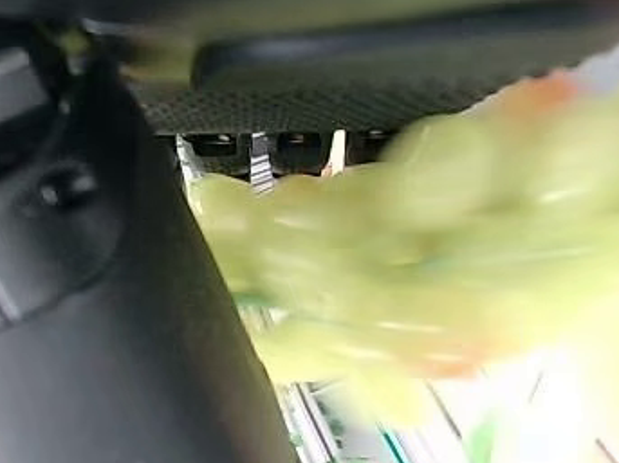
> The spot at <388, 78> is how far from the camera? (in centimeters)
From the lens, the spot at <388, 78> is about 6.8 cm away.
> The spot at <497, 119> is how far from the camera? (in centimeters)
From the lens, the spot at <497, 119> is about 10.5 cm away.
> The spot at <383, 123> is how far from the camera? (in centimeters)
From the lens, the spot at <383, 123> is about 8.9 cm away.
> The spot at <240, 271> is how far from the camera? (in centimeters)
From the lens, the spot at <240, 271> is about 10.5 cm away.
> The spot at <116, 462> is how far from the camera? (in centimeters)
From the lens, the spot at <116, 462> is about 5.6 cm away.
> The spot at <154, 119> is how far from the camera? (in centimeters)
From the lens, the spot at <154, 119> is about 8.0 cm away.
